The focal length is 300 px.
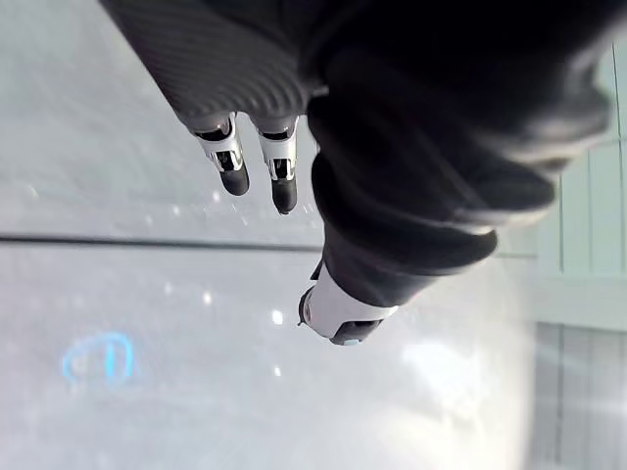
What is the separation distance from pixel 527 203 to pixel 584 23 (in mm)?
35

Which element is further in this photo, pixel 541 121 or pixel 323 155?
pixel 323 155

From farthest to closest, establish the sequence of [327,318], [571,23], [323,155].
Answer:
1. [327,318]
2. [323,155]
3. [571,23]

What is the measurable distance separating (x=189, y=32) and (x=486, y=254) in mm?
84

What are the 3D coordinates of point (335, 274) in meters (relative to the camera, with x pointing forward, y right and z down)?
(0.083, 0.004, 0.008)

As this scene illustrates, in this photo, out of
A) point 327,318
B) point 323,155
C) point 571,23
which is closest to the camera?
point 571,23

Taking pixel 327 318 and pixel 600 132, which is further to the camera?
pixel 327 318

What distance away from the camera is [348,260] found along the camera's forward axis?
0.075 meters

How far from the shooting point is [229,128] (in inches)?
5.11

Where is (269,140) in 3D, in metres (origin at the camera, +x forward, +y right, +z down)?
(0.134, -0.023, -0.048)

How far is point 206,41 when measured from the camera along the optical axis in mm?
63

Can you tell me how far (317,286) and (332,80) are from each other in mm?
65

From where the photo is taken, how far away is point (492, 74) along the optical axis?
0.043 metres

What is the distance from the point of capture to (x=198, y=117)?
0.091m

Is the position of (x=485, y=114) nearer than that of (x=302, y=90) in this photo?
Yes

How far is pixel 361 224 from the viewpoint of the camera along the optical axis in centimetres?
6.5

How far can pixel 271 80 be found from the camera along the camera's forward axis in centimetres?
7.2

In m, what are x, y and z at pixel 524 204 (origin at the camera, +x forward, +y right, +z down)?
(0.064, 0.044, -0.009)

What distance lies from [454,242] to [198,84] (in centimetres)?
7.5

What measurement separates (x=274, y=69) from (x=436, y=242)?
5.3 cm

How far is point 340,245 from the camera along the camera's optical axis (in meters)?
0.073

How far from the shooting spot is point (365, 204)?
2.43 inches

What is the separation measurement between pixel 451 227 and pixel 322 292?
50mm
